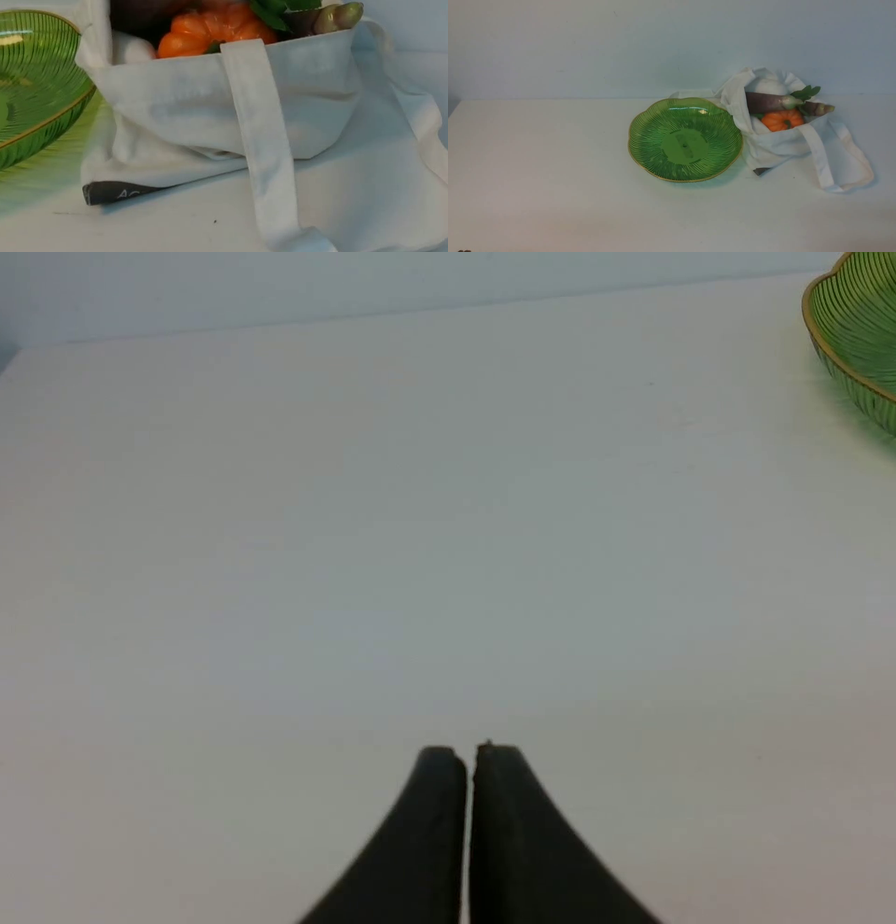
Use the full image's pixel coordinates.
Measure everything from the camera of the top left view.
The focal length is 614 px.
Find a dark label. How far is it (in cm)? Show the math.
Position in the image: (113, 190)
Edges: (84, 194), (165, 189)
Span in the image = √((165 − 84)² + (194 − 189)²) = 81 px
True span ≈ 4.8 cm
Depth = focal length × true span ÷ span in the image = 614 × 4.8 ÷ 81 = 36.4 cm
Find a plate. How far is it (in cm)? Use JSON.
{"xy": [45, 129], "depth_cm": 38.2}
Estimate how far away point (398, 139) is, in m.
0.44
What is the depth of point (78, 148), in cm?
40.9
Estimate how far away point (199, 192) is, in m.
0.38
